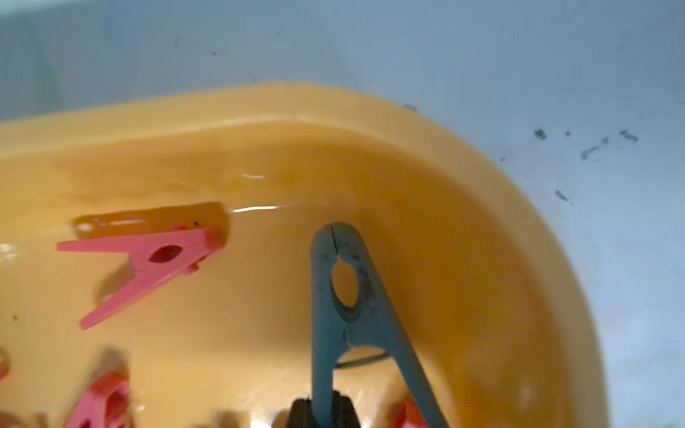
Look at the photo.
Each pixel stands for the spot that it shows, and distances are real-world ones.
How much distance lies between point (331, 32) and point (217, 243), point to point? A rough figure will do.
The estimated distance from point (217, 243) to point (331, 32) is 0.08 metres.
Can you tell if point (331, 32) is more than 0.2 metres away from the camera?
no
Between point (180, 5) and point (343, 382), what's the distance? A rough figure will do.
The direct distance between point (180, 5) and point (343, 382) works out to 0.14 metres.
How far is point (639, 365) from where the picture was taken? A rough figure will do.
The z-distance from the camera to point (639, 365) is 0.12 metres.
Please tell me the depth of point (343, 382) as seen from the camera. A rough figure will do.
Point (343, 382) sits 0.12 metres from the camera.
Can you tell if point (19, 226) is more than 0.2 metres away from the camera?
no
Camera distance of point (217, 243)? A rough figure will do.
The photo places point (217, 243) at a depth of 0.12 metres.
